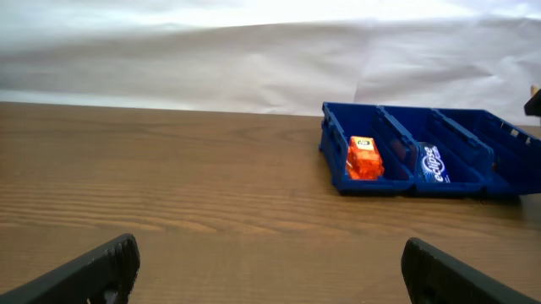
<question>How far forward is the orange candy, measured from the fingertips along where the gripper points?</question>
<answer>28.4 cm</answer>
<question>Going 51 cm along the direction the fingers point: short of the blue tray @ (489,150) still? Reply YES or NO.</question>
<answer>NO</answer>
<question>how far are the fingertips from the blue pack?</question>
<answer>39.3 cm</answer>
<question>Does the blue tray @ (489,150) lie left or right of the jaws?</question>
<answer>Right</answer>
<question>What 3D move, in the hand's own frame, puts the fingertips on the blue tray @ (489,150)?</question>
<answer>Right: 28.3 cm / down: 8.6 cm / forward: 27.5 cm</answer>
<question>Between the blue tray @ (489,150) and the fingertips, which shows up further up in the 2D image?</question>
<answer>The blue tray @ (489,150)</answer>
